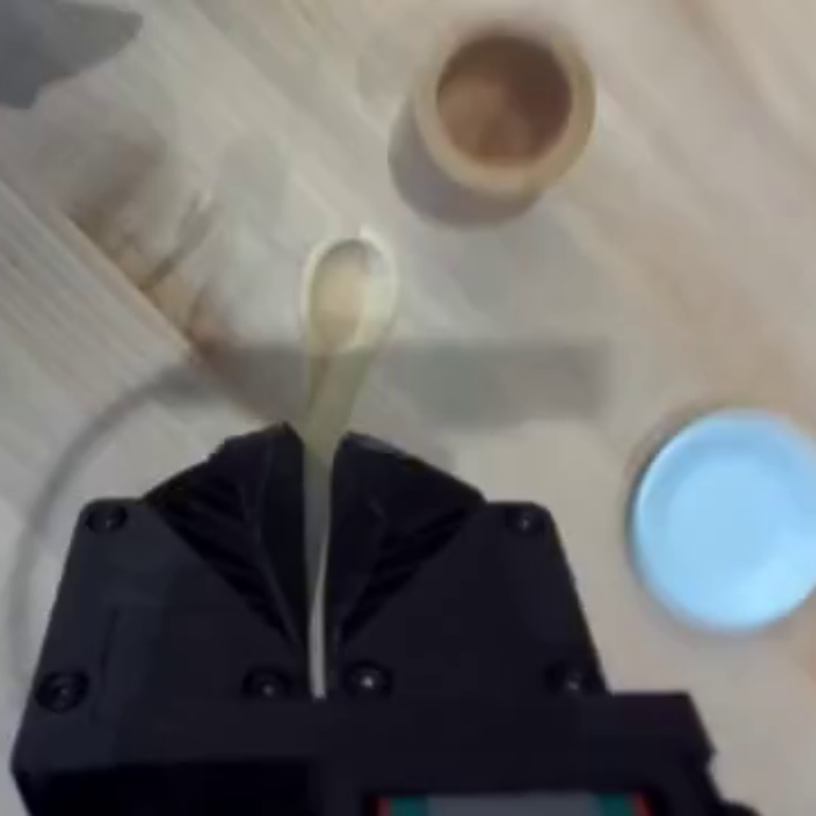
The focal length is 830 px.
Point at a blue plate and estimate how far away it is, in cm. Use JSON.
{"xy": [740, 520], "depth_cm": 32.1}
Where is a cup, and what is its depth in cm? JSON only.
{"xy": [502, 103], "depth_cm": 29.2}
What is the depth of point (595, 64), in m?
0.320
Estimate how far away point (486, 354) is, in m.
0.321
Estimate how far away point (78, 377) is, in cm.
31.6
